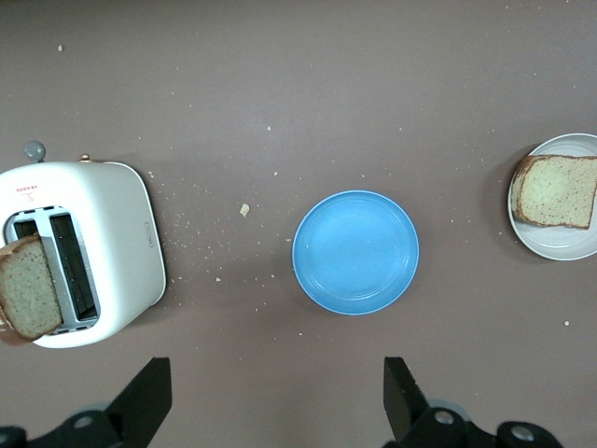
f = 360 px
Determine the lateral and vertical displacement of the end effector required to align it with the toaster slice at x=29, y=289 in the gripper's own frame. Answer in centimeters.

28.4 to the left, 2.4 down

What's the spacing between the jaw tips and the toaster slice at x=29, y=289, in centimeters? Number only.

36.0

